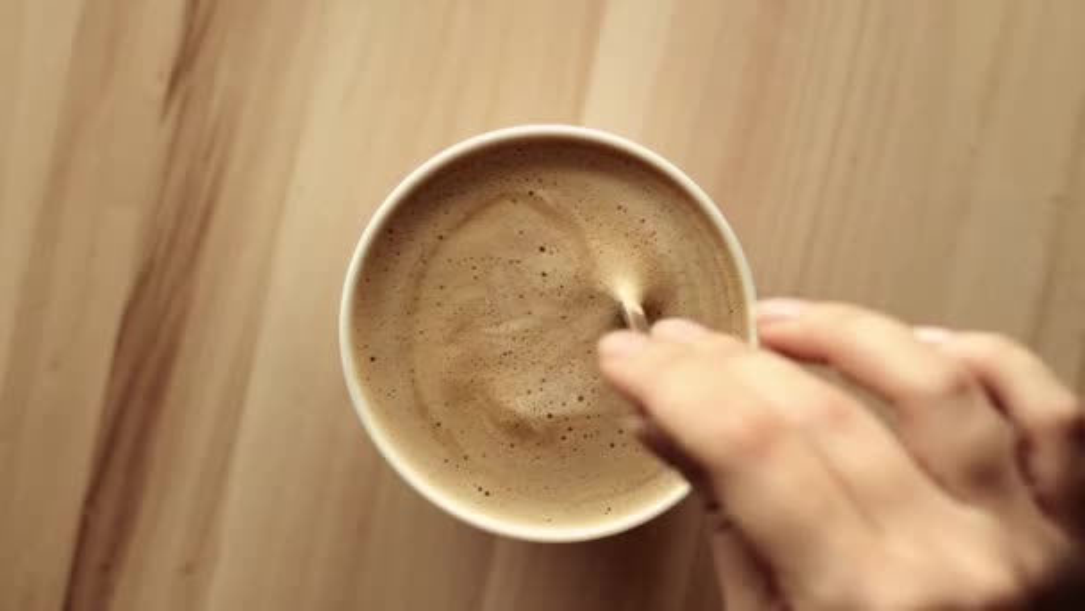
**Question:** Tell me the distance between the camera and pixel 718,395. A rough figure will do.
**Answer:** Somewhere near 9 in.

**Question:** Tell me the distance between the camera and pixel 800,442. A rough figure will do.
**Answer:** Somewhere near 9 in.

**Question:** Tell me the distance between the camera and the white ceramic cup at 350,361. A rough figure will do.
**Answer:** Somewhere near 12 in.

